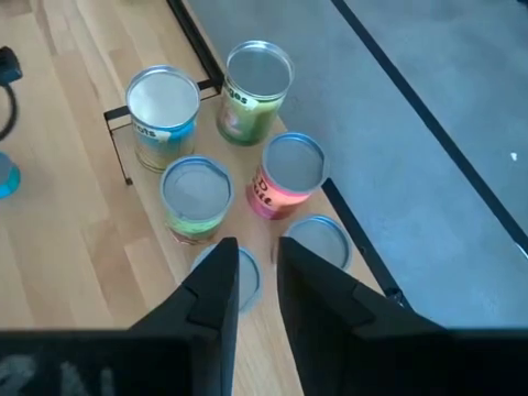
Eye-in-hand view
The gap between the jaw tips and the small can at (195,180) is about 9 in.
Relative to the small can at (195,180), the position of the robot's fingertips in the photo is lower.
